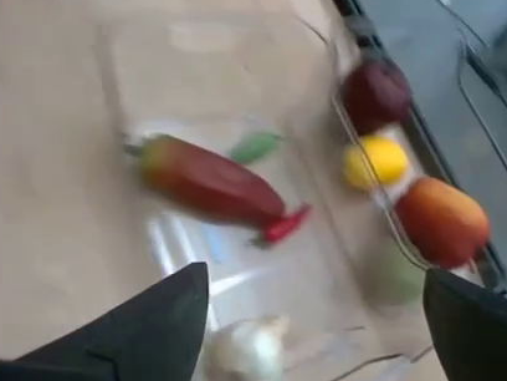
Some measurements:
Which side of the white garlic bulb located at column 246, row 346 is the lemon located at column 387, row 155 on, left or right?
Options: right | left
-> right
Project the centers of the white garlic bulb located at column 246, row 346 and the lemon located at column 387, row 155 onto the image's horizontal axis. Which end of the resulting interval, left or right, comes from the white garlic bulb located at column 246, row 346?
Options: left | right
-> left
